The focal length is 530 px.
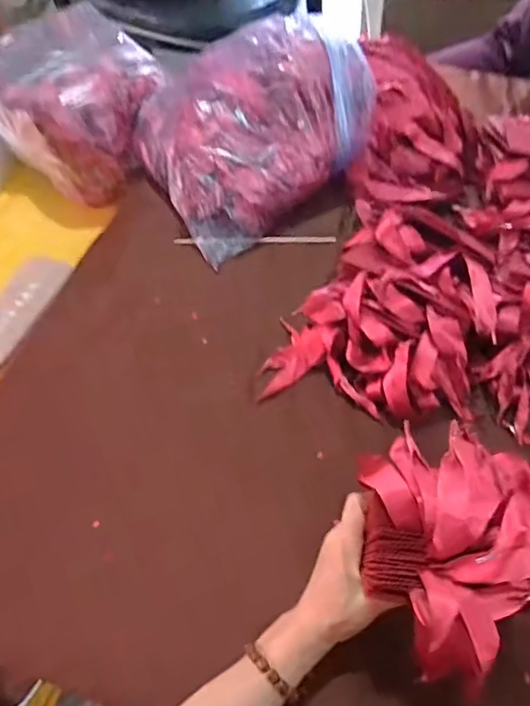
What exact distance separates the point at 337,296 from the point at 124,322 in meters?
0.252

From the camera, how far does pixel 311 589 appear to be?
1.275ft

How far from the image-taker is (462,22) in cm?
118.6

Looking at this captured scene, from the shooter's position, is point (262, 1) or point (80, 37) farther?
point (262, 1)

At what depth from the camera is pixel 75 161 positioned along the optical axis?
0.738 m

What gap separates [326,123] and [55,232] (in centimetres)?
42.5

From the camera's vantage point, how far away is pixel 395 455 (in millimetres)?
358

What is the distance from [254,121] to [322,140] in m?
0.082

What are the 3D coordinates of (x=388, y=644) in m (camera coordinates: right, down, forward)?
(0.102, 0.239, 0.409)

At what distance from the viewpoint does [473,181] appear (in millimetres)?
711

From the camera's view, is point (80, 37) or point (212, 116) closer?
point (212, 116)

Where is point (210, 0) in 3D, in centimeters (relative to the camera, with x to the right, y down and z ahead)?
(-11.0, -76.2, 122.8)

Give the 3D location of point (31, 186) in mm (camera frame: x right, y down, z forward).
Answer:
(-341, -244, 849)

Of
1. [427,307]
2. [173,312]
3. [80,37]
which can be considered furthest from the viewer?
[80,37]

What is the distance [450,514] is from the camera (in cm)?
31.2

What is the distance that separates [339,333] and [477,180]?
0.347m

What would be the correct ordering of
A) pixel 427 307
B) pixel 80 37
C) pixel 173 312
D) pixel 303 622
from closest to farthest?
pixel 303 622 → pixel 427 307 → pixel 173 312 → pixel 80 37

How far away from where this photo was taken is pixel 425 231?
22.30 inches

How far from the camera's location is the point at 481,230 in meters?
0.645

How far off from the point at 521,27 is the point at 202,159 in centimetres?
71.9

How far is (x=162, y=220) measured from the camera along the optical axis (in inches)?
28.24

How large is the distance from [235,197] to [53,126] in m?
0.252

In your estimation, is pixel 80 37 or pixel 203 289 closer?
pixel 203 289
